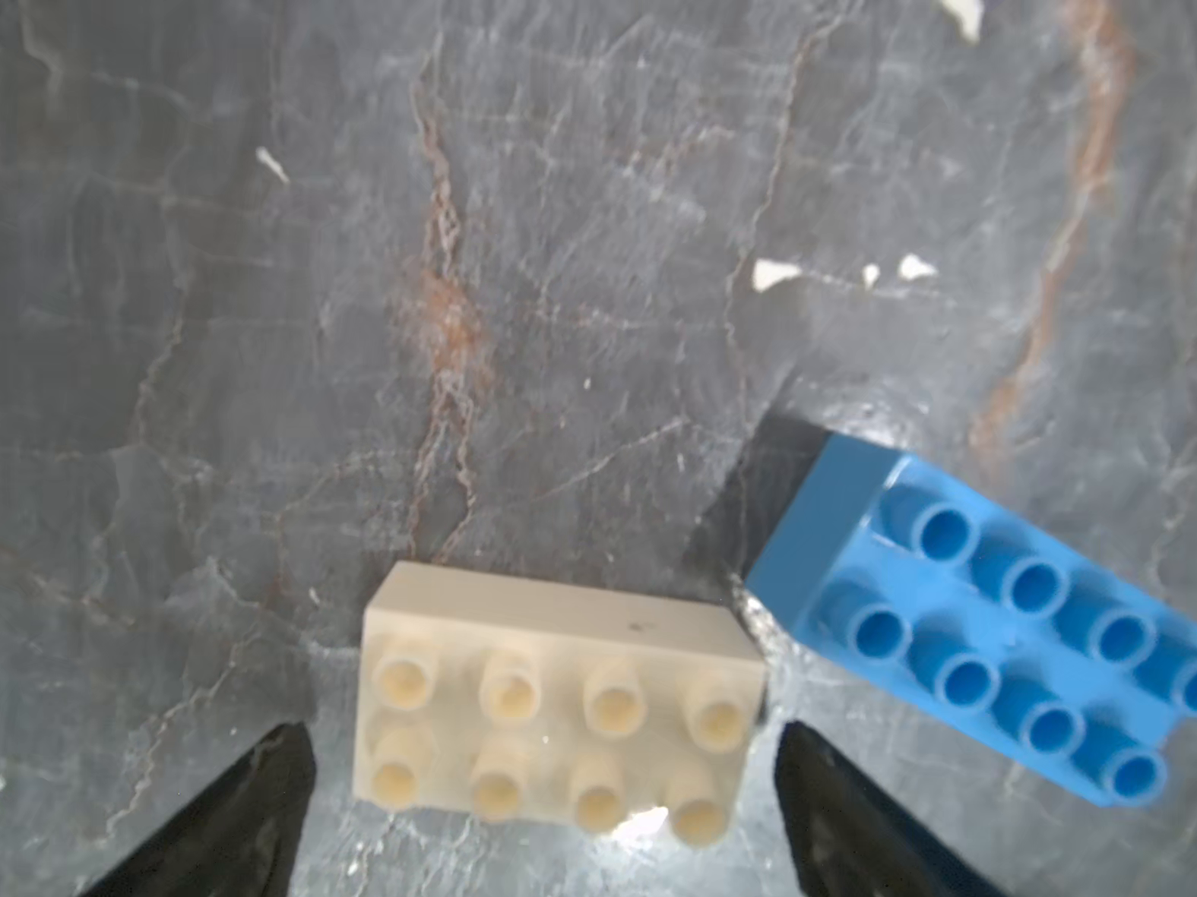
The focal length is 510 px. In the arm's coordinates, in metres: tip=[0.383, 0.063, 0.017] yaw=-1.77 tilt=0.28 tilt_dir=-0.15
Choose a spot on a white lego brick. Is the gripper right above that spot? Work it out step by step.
White lego brick: pixel (560, 694)
Where the gripper would land: (553, 747)
Gap right in the picture ≈ 0.001 m
Gap up in the picture ≈ 0.019 m
Picture right, in the arm's axes = (cos(yaw), sin(yaw)) = (cos(-1.77), sin(-1.77)) = (-0.198, -0.980)
Picture up, in the arm's axes = (-sin(yaw), cos(yaw)) = (0.980, -0.198)
Move = gap right × picture right + gap up × picture up = 0.001 × (-0.198, -0.980) + 0.019 × (0.980, -0.198) = (0.018, -0.005) m
Target = tip + move = (0.383, 0.063) + (0.018, -0.005) = (0.401, 0.058) m
Length of the move = √(0.018² + (-0.005)²) = 0.019 m
Lined up (within 0.02 m)? 0.019 < 0.02, so yes
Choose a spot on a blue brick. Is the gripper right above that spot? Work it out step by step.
Blue brick: pixel (993, 623)
Where the gripper would land: (553, 747)
Gap right in the picture ≈ 0.066 m
Gap up in the picture ≈ 0.030 m
Picture right, in the arm's axes = (cos(yaw), sin(yaw)) = (cos(-1.77), sin(-1.77)) = (-0.198, -0.980)
Picture up, in the arm's axes = (-sin(yaw), cos(yaw)) = (0.980, -0.198)
Move = gap right × picture right + gap up × picture up = 0.066 × (-0.198, -0.980) + 0.030 × (0.980, -0.198) = (0.016, -0.071) m
Target = tip + move = (0.383, 0.063) + (0.016, -0.071) = (0.399, -0.008) m
Length of the move = √(0.016² + (-0.071)²) = 0.073 m
Lined up (within 0.02 m)? 0.073 ≥ 0.02, so no
